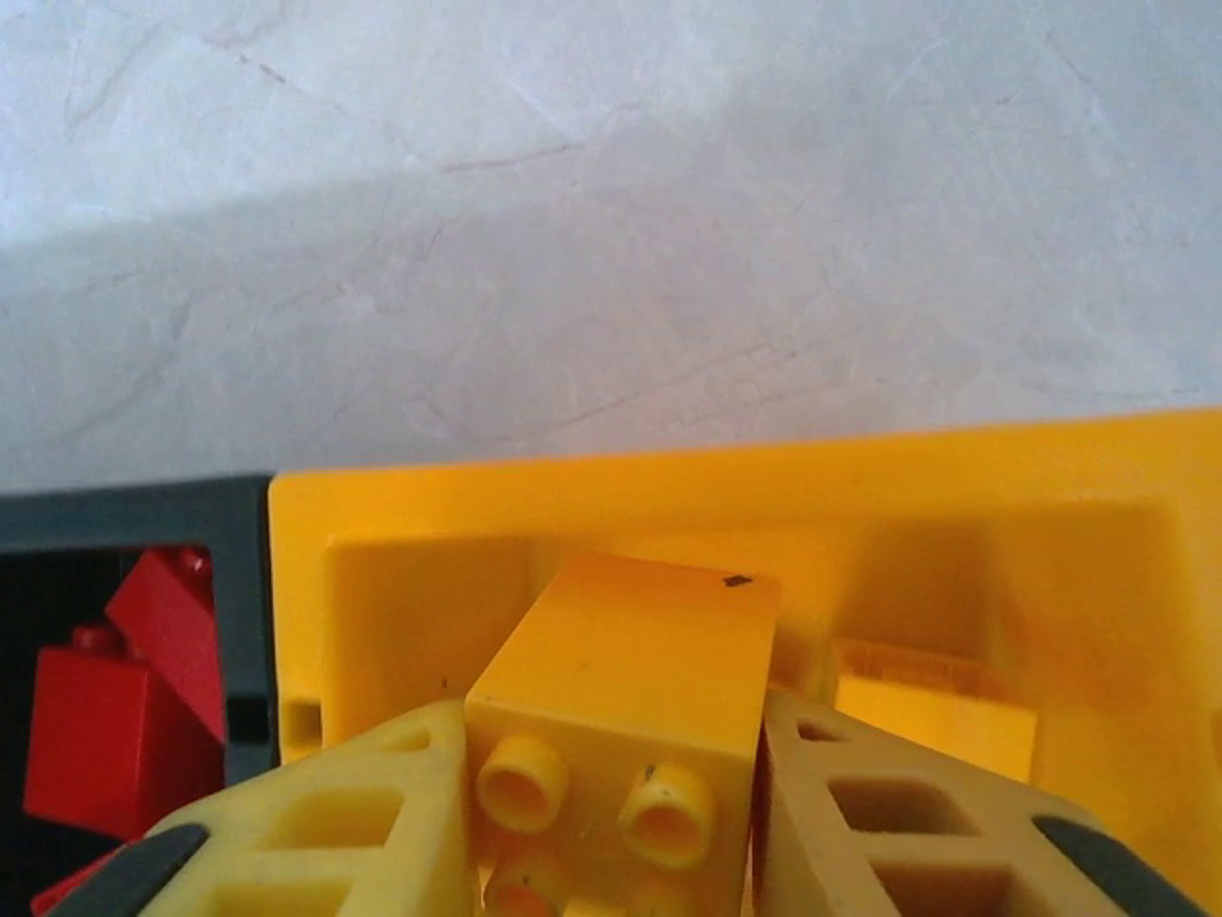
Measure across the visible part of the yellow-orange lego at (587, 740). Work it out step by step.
Actual size ≈ 3.0 cm
Edges: (469, 725), (753, 761)
Size in pixels = √((753 − 469)² + (761 − 725)²) = 286 px
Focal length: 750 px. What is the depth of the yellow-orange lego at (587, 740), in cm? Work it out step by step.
Depth = focal length × actual size ÷ size in pixels = 750 × 3.0 ÷ 286 = 7.9 cm
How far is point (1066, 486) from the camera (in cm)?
8.3
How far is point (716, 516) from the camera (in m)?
0.09
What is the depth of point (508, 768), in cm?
7.6
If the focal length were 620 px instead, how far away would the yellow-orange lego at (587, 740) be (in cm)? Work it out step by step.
Depth = focal length × actual size ÷ size in pixels = 620 × 3.0 ÷ 286 = 6.5 cm
